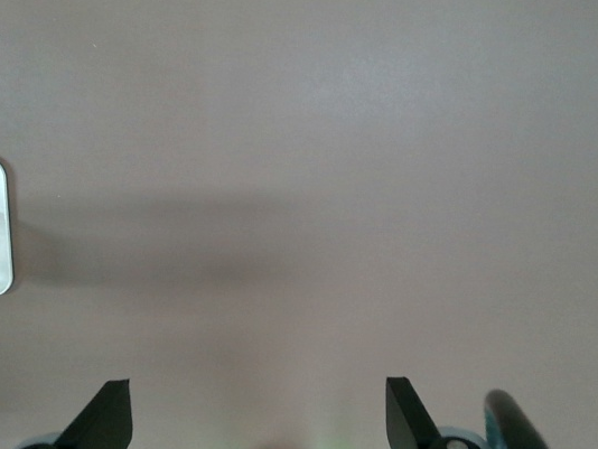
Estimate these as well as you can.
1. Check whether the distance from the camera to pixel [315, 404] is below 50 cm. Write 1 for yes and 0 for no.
0
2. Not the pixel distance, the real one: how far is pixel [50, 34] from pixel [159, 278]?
Straight line: 37.7 cm.
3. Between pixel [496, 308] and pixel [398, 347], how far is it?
Approximately 16.3 cm.
